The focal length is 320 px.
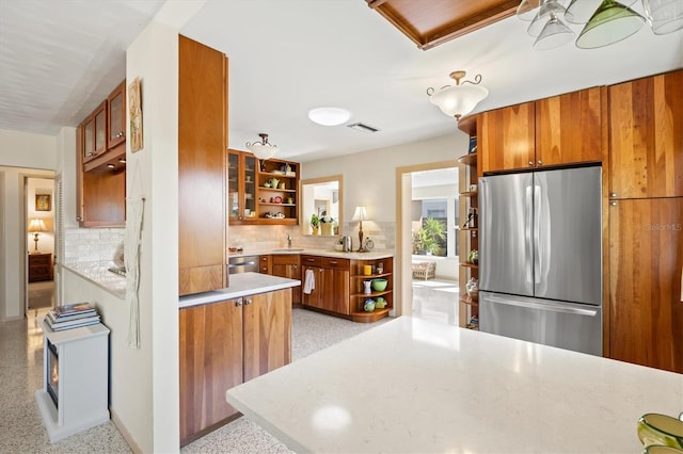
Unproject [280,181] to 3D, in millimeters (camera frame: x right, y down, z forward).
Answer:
(-1144, -846, 6016)

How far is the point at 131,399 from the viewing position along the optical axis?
195cm

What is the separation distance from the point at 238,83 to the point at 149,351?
6.95ft

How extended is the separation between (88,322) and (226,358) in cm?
115

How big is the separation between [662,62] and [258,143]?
12.8 feet

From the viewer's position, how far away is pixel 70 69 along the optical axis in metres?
2.32

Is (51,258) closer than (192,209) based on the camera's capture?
No

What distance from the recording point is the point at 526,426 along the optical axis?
70cm

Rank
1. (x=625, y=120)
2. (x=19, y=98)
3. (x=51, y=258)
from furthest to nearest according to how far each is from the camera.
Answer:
(x=51, y=258)
(x=19, y=98)
(x=625, y=120)

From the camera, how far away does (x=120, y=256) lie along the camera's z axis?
144 inches

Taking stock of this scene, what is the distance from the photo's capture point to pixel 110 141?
2.55 m

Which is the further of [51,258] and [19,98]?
[51,258]

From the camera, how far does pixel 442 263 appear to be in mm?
8320

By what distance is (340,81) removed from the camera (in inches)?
105

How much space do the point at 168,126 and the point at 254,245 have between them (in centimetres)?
421

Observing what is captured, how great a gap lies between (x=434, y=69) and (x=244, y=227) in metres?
4.21

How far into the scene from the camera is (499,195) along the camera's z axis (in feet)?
8.96

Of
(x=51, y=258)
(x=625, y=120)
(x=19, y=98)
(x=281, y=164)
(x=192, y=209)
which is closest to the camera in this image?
(x=192, y=209)

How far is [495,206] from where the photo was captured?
108 inches

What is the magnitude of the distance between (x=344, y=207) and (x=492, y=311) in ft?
10.3

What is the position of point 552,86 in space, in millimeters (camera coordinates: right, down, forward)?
(1813, -1207, 2775)

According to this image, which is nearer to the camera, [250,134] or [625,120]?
[625,120]

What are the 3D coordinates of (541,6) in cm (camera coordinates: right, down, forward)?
(66, -73, 107)
